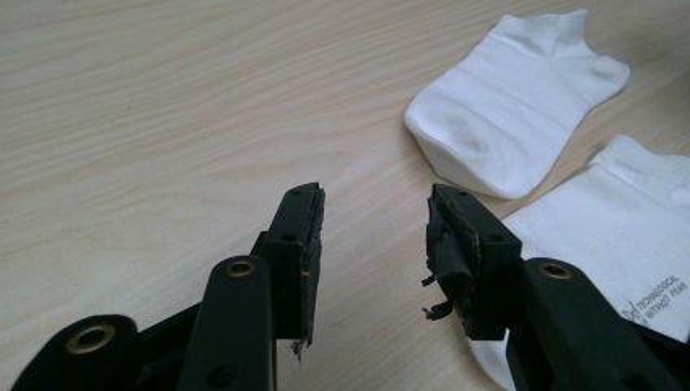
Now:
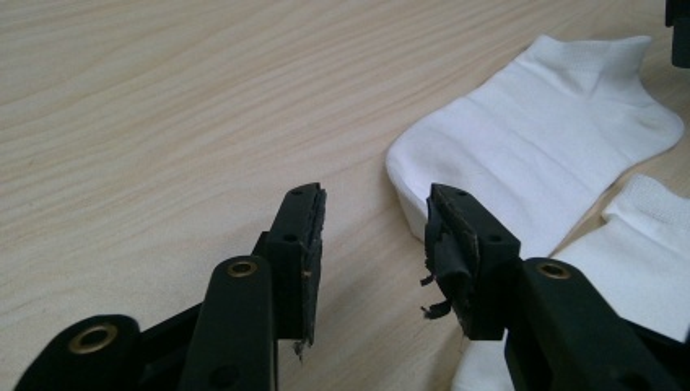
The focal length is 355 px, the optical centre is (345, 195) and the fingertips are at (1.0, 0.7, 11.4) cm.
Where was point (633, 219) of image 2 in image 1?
[614, 169]
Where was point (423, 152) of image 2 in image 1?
[433, 111]
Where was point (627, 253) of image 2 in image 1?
[606, 192]
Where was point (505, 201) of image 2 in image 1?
[504, 140]
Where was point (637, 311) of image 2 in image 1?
[615, 237]
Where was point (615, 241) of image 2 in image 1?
[598, 183]
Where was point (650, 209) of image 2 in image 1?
[627, 161]
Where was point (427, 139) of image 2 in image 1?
[433, 101]
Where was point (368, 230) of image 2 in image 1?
[391, 169]
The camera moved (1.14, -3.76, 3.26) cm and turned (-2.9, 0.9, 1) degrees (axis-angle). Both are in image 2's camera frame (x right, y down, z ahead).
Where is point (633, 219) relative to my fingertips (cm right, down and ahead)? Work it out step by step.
Same point in image 1: (614, 169)
Lens distortion: small
With the camera's turn undone = (614, 169) rotated by (2.9, -0.9, -1) degrees = (606, 147)
Disparity in y = 147 − 219 = -72 px
Pixels from centre = 147 − 195 = -48 px
Depth = (focal length × move down − pixels from centre × move ahead) ÷ disparity = (355 × (-3.76) − (-48) × 3.26) ÷ (-72) = (-1334.8 − (-156.48)) ÷ (-72) = -1178.32 ÷ (-72) = 16.4 cm
Right of the camera ≈ 13.5 cm
Down from the camera ≈ 1.1 cm
Offset = (right, down, depth) − fingertips = (13.5, 1.1, 16.4) − (1.0, 0.7, 11.4) = (12.5, 0.4, 5.0) cm
Between the fingers? no
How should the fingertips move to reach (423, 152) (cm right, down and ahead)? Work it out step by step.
Same point in image 1: (433, 111)
Lens distortion: small
With the camera's turn undone = (433, 111) rotated by (2.9, -0.9, -1) degrees = (427, 91)
Disparity in y = 91 − 152 = -61 px
Pixels from centre = 91 − 195 = -104 px
Depth = (focal length × move down − pixels from centre × move ahead) ÷ disparity = (355 × (-3.76) − (-104) × 3.26) ÷ (-61) = (-1334.8 − (-339.04)) ÷ (-61) = -995.76 ÷ (-61) = 16.3 cm
Right of the camera = (x − centre x) × depth ÷ focal length = (423 − 345) × 16.3 ÷ 355 = 3.6 cm
Down from the camera = (y − centre y) × depth ÷ focal length = (152 − 195) × 16.3 ÷ 355 = -2.0 cm
Offset = (right, down, depth) − fingertips = (3.6, -2.0, 16.3) − (1.0, 0.7, 11.4) = (2.6, -2.7, 4.9) cm
Between the fingers? no
